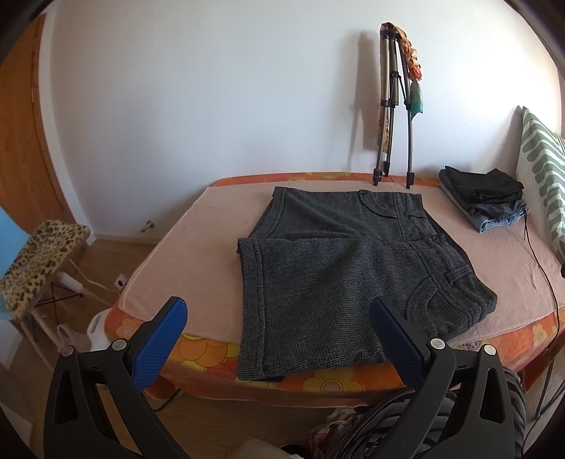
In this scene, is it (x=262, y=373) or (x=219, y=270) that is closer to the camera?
(x=262, y=373)

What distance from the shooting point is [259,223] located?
45.7 centimetres

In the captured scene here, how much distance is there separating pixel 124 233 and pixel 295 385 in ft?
4.47

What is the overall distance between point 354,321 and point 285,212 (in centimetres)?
29.5

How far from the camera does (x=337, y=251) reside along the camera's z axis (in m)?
0.33

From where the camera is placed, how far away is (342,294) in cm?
25.3

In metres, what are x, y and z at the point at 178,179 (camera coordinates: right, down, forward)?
(-0.413, -0.232, 0.820)

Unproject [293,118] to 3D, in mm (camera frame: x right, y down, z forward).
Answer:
(49, -363, 604)

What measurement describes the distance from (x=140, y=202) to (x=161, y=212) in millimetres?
146

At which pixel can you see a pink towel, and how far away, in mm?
[198, 254], 409 mm

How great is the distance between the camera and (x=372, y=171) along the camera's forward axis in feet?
2.15

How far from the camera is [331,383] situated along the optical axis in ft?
0.62

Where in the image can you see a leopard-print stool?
(39,261)

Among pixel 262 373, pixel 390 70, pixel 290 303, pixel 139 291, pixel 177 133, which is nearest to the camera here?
pixel 262 373

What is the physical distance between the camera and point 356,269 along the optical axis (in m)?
0.29

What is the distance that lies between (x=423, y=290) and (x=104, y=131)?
4.215 feet

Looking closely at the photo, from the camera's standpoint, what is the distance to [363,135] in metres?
0.59

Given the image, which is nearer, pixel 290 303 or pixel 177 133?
pixel 290 303

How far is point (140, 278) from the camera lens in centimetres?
36.6
